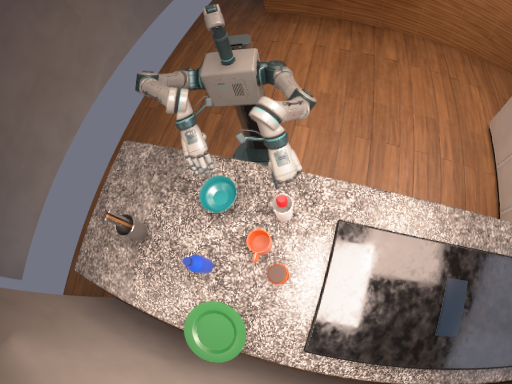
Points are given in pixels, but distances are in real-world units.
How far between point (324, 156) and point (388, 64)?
4.801 ft

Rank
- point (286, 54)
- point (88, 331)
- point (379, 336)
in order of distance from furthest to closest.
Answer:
point (286, 54)
point (88, 331)
point (379, 336)

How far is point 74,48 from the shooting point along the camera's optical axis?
7.532 ft

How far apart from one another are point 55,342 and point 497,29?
4836 millimetres

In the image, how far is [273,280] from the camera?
0.832 meters

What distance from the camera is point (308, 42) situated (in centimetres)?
263.9

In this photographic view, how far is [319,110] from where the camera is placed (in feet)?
7.437

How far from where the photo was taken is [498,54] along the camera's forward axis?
6.592ft

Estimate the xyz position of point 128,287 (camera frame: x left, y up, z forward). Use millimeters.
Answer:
(589, -441, 1037)

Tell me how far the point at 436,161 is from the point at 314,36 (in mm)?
1991

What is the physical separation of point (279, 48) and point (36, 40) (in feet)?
9.299

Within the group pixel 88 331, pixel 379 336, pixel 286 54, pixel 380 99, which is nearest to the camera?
pixel 379 336

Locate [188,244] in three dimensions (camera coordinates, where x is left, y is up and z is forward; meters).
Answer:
(0.290, -0.226, 1.069)

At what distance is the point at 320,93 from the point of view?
2.337 meters

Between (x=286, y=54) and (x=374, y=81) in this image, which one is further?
(x=286, y=54)

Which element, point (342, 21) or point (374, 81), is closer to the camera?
point (374, 81)

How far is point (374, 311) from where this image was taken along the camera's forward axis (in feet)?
2.726

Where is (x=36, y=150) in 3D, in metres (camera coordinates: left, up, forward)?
(2.558, 0.484, 2.219)

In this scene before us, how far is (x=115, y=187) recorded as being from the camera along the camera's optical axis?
124.0cm

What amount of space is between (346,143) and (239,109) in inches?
40.96

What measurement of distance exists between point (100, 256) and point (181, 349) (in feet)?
2.591

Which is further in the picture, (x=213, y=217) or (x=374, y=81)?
(x=374, y=81)

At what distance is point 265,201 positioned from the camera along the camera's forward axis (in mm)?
1084
